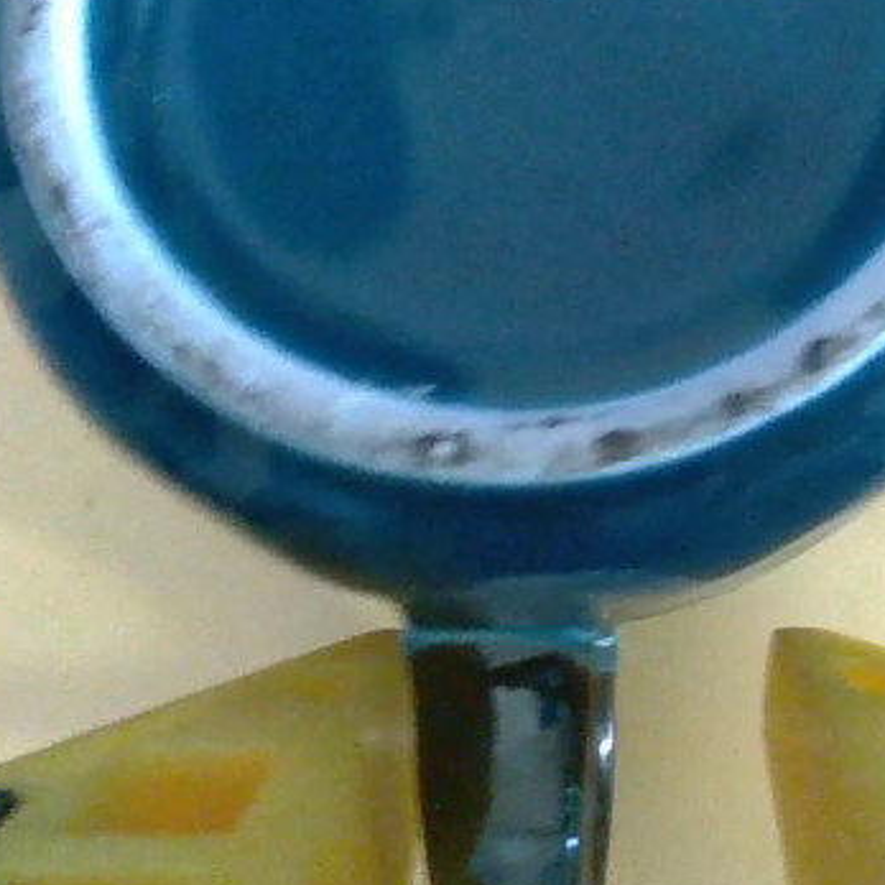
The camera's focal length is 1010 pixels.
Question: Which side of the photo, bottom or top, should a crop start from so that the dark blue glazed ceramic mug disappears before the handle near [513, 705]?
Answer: top

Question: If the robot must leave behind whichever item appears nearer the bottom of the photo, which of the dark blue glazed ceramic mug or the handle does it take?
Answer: the dark blue glazed ceramic mug

